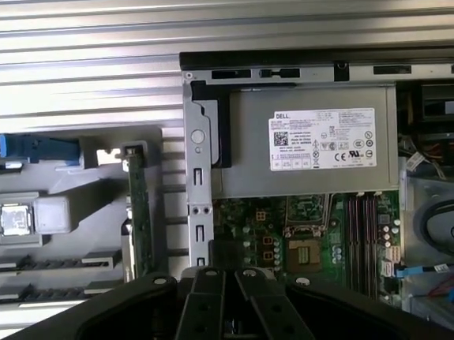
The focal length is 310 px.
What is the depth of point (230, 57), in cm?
21.1
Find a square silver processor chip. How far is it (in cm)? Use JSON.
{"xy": [16, 215], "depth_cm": 36.1}
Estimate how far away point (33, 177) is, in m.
0.37
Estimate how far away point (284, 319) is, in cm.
8.2
